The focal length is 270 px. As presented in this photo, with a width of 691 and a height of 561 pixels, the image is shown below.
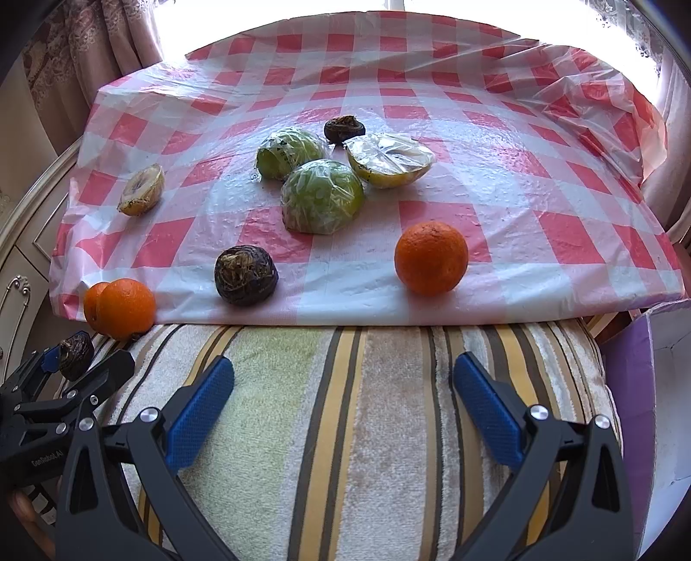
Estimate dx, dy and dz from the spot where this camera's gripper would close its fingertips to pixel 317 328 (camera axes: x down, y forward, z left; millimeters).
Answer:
(-14, 7, 15)

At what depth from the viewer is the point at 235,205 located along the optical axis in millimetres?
206

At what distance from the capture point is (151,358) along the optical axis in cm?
11.7

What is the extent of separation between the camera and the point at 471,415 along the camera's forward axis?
0.084 meters

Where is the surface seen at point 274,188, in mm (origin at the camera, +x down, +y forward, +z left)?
(-81, 211, 59)

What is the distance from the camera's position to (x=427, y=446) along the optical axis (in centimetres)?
7.9

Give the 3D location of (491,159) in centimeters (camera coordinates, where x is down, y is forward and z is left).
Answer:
(-12.3, 21.4, -14.6)

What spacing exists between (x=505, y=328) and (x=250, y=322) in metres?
0.142

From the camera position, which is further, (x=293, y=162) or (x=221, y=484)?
(x=293, y=162)

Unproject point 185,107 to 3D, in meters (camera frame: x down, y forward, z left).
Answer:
(-0.312, 0.329, 0.280)

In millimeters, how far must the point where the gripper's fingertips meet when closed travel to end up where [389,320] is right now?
29

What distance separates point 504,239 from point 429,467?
0.149 metres

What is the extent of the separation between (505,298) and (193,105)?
52.7 centimetres

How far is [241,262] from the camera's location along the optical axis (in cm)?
14.1

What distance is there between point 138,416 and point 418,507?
0.095 metres

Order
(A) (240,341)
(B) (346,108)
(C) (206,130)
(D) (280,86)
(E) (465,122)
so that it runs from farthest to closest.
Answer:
(D) (280,86)
(C) (206,130)
(B) (346,108)
(E) (465,122)
(A) (240,341)

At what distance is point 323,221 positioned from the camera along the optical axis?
0.530 ft

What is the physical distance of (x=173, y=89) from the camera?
31.9 cm

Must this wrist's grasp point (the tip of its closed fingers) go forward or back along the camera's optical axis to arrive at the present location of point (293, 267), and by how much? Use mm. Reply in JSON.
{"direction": "forward", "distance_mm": 32}

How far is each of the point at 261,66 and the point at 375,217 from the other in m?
0.521

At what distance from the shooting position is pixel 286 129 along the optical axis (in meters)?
0.199

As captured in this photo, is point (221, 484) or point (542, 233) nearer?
point (221, 484)

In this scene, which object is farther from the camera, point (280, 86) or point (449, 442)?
point (280, 86)

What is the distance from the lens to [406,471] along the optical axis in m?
0.072

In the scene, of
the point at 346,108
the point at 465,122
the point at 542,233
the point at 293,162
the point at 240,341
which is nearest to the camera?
the point at 240,341

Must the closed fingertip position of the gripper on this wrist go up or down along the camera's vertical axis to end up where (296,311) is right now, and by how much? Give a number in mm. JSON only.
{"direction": "up", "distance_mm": 22}

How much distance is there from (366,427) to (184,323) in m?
0.128
